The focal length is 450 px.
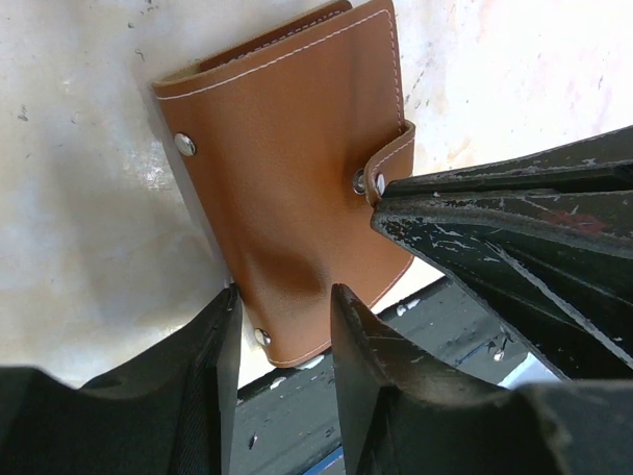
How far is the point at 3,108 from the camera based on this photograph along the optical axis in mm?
92

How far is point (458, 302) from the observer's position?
0.262 meters

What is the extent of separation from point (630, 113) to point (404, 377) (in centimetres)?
38.3

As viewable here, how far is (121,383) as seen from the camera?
0.067 metres

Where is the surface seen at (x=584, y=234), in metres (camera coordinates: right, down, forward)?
(0.053, -0.001, 0.093)

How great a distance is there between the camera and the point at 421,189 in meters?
0.130

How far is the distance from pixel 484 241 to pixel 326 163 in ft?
0.167

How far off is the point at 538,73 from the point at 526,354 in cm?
20.6

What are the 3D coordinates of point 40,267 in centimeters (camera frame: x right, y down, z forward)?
(-6.9, 0.7, 10.7)

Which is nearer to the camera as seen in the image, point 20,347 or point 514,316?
point 20,347

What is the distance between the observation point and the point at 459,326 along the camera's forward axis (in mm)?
272

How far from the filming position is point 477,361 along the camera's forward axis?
0.301 m

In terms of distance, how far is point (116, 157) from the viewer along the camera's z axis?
111 mm

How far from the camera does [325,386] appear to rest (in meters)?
0.204

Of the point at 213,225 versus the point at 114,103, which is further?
the point at 213,225

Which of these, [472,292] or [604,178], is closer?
[604,178]

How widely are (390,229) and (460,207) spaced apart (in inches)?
1.06

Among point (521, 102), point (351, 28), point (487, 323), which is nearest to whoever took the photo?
point (351, 28)

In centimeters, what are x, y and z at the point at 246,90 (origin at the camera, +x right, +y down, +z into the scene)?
(-1.8, -3.7, 11.3)

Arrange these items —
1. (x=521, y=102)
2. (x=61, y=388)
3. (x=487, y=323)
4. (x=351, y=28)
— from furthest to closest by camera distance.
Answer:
(x=487, y=323), (x=521, y=102), (x=351, y=28), (x=61, y=388)

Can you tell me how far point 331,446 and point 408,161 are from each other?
14.6 centimetres

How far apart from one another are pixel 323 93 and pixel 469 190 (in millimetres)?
49

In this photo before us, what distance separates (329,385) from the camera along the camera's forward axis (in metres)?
0.205
